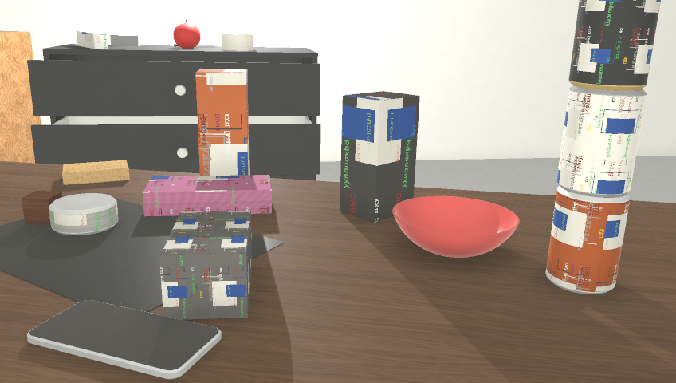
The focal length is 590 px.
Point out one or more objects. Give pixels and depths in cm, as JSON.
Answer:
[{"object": "can", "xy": [586, 242], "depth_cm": 62.1}, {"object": "phone", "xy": [127, 338], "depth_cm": 51.3}, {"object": "box", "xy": [95, 172], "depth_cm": 100.8}]

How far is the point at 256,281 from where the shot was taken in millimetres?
651

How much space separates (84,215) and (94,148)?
82.9 centimetres

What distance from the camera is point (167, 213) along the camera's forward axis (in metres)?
0.850

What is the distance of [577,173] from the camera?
611 mm

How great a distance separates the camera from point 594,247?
62.0 centimetres

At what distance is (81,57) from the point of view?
1953 mm

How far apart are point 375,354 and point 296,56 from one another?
54.61 inches

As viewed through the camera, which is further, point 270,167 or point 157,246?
point 270,167

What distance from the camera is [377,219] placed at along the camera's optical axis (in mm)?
852

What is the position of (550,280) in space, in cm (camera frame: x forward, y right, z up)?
(66.3, 24.0, -10.0)

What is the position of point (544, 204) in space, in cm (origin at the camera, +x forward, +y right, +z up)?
(95.4, 33.6, -2.1)

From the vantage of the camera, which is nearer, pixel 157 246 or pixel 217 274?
pixel 217 274

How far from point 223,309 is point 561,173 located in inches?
14.99

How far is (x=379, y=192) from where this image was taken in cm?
84.1

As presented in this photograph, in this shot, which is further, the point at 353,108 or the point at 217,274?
the point at 353,108

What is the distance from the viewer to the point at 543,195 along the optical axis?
1.003 m

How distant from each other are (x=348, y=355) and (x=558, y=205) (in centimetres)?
29.5
